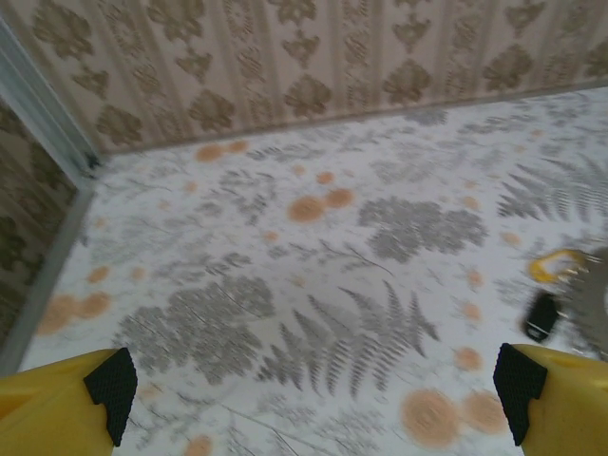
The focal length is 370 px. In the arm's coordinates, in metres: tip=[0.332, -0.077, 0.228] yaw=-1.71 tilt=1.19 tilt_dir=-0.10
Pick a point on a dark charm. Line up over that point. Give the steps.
Dark charm: pixel (541, 316)
Where the gripper would land: below the picture
Gap right in the picture ≈ 0.173 m
Gap up in the picture ≈ 0.114 m
Picture right, in the arm's axes = (cos(yaw), sin(yaw)) = (cos(-1.71), sin(-1.71)) = (-0.139, -0.990)
Picture up, in the arm's axes = (-sin(yaw), cos(yaw)) = (0.990, -0.139)
Move = gap right × picture right + gap up × picture up = 0.173 × (-0.139, -0.990) + 0.114 × (0.990, -0.139) = (0.089, -0.187) m
New position = tip + move = (0.332, -0.077) + (0.089, -0.187) = (0.421, -0.264) m
Distance to move = √(0.089² + (-0.187)²) = 0.207 m
Lined up already (within 0.02 m)? 0.207 ≥ 0.02, so no
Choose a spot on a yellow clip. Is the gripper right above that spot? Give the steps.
Yellow clip: pixel (556, 265)
Where the gripper would land: below the picture
Gap right in the picture ≈ 0.206 m
Gap up in the picture ≈ 0.164 m
Picture right, in the arm's axes = (cos(yaw), sin(yaw)) = (cos(-1.71), sin(-1.71)) = (-0.139, -0.990)
Picture up, in the arm's axes = (-sin(yaw), cos(yaw)) = (0.990, -0.139)
Move = gap right × picture right + gap up × picture up = 0.206 × (-0.139, -0.990) + 0.164 × (0.990, -0.139) = (0.134, -0.227) m
New position = tip + move = (0.332, -0.077) + (0.134, -0.227) = (0.466, -0.304) m
Distance to move = √(0.134² + (-0.227)²) = 0.264 m
Lined up (within 0.02 m)? 0.264 ≥ 0.02, so no
